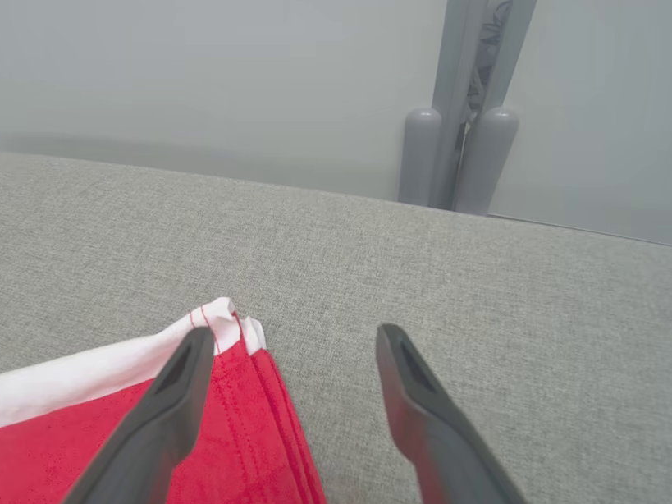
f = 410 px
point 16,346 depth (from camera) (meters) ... 0.183
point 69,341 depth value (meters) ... 0.183
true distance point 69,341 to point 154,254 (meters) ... 0.064
